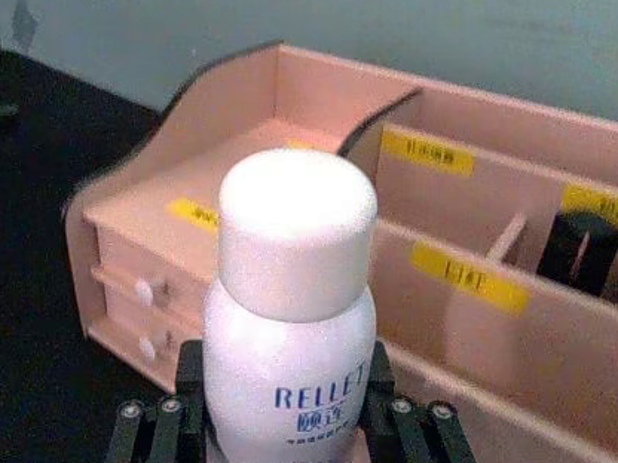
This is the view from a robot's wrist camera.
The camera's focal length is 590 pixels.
The segment joining the bottle at (x=290, y=303) and the rounded cap at (x=296, y=207) has a length of 2.0 centimeters.
The real width of the rounded cap at (x=296, y=207) is roughly 3.0 centimeters.
